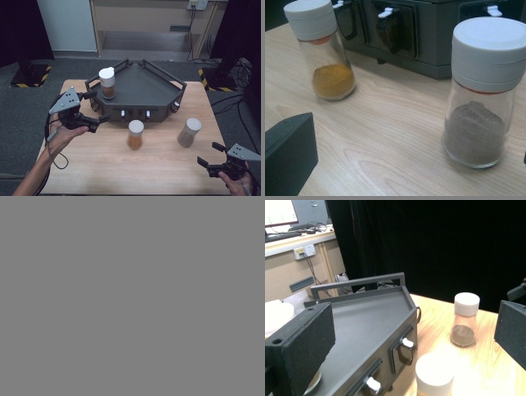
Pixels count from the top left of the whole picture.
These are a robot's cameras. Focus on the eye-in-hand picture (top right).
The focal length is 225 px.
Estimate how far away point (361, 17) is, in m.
0.379
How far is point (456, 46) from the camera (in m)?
0.165
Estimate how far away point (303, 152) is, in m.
0.082
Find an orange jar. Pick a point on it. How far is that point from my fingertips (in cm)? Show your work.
Where the fingertips would meet: pixel (417, 119), depth ~ 11.2 cm
Orange jar: pixel (322, 47), depth ~ 29.3 cm
Forward = object depth - fingertip depth = 29.3 - 11.2 = 18.1 cm
Right of the fingertips ~ -11.1 cm
Down from the fingertips ~ -8.3 cm
Distance = sqrt(forward**2 + right**2 + down**2) = sqrt(18.1**2 + (-11.1)**2 + (-8.3)**2) = 22.8 cm
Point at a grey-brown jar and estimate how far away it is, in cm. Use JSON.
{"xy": [486, 92], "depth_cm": 17.0}
